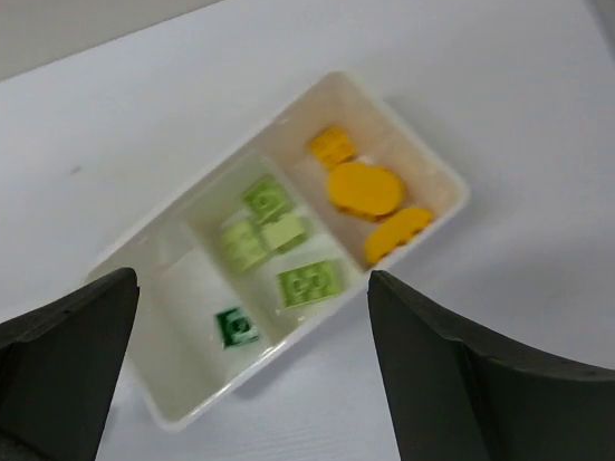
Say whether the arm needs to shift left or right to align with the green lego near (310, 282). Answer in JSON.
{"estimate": "right"}

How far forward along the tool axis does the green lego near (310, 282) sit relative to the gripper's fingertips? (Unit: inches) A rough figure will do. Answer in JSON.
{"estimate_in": 5}

